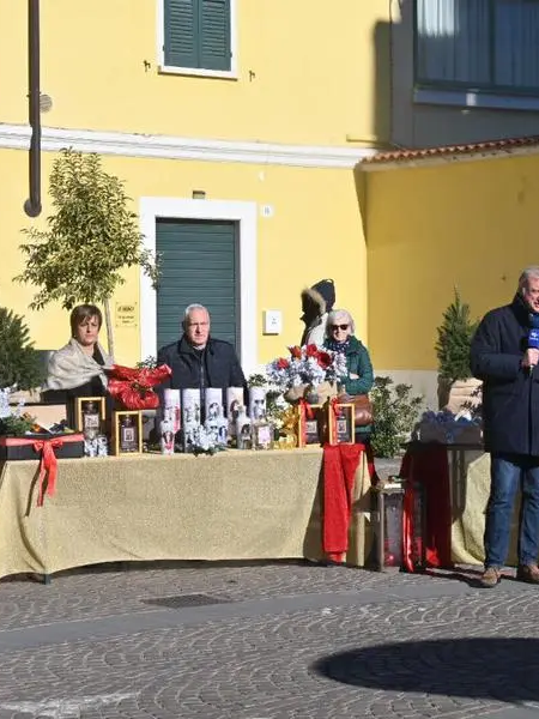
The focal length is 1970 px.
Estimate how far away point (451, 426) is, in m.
12.125
